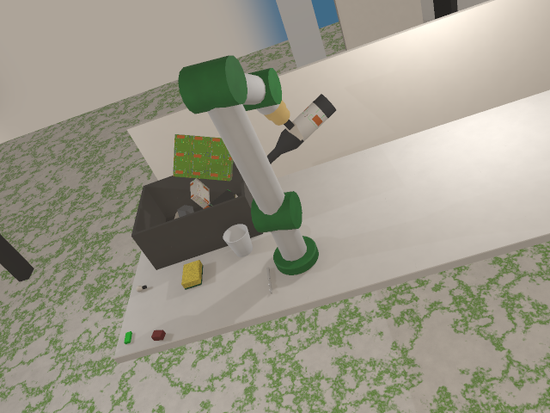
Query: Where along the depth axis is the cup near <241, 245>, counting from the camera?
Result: Approximately 142 centimeters.
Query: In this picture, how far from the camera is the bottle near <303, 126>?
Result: Close to 147 centimeters.
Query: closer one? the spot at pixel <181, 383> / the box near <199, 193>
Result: Pretty sure it's the box near <199, 193>.
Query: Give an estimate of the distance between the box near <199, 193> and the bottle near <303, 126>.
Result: About 43 centimeters, straight-line.
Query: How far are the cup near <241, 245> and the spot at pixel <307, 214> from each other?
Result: Close to 26 centimeters.
